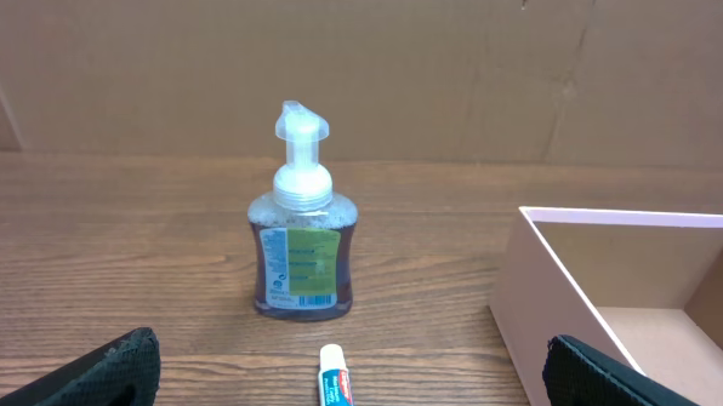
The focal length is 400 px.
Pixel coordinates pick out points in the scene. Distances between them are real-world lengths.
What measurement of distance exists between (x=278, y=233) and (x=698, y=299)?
361mm

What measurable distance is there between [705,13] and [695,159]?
0.244 metres

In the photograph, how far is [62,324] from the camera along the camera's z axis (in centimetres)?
30.4

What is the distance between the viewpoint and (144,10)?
49.5 centimetres

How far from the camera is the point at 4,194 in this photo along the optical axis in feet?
1.543

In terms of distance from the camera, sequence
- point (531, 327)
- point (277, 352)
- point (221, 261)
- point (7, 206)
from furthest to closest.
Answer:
1. point (7, 206)
2. point (221, 261)
3. point (277, 352)
4. point (531, 327)

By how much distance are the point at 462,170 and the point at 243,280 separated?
0.389 metres

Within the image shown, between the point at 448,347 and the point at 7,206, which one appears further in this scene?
the point at 7,206

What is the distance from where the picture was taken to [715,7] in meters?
0.559

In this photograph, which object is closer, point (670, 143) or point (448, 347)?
point (448, 347)

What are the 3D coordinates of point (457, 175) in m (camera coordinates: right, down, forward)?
(0.145, -0.042, 0.598)

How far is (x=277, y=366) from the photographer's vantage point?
0.285m

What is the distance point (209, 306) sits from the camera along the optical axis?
332mm

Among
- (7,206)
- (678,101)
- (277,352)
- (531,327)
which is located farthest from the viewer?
(678,101)

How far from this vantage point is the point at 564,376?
0.287ft

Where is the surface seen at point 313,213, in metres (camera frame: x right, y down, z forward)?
(-0.034, 0.008, 0.278)

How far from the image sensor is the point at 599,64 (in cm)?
58.5

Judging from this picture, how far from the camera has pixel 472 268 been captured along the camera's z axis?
0.402 meters

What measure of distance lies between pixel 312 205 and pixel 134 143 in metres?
0.441

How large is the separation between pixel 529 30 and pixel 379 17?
21.2 centimetres

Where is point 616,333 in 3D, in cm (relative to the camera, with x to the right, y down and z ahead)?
(21.7, 11.1, 33.3)

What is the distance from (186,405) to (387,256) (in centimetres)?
22.7

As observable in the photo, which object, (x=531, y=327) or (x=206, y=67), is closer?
(x=531, y=327)
